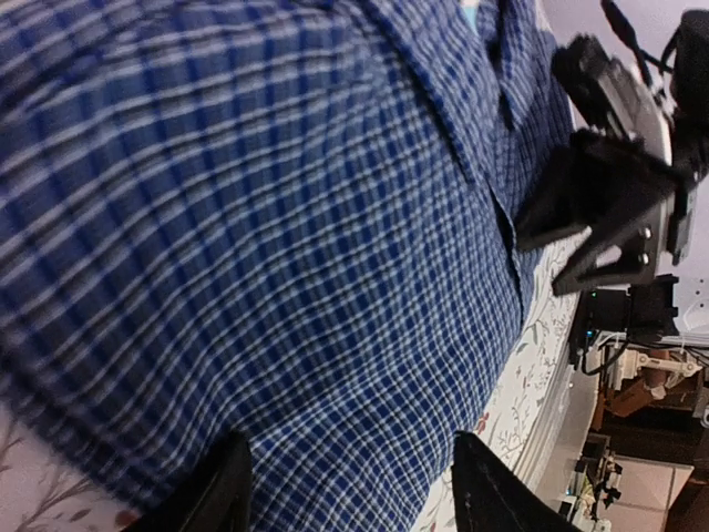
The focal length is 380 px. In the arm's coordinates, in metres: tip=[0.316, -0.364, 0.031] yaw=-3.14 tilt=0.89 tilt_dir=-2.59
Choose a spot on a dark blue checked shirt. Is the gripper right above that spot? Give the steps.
Dark blue checked shirt: pixel (261, 196)
Where the gripper would land: (284, 418)
Gap right in the image ≈ -0.012 m
Gap up in the image ≈ 0.070 m
Image right, in the arm's axes = (cos(yaw), sin(yaw)) = (cos(-3.14), sin(-3.14)) = (-1.000, -0.002)
Image up, in the arm's axes = (-sin(yaw), cos(yaw)) = (0.002, -1.000)
Move = gap right * image right + gap up * image up = -0.012 * (-1.000, -0.002) + 0.070 * (0.002, -1.000) = (0.012, -0.070) m
Target = tip + move = (0.316, -0.364) + (0.012, -0.070) = (0.328, -0.434) m
Length of the move = sqrt(0.012^2 + (-0.070)^2) = 0.071 m
Lined up (within 0.02 m)? 0.071 >= 0.02, so no
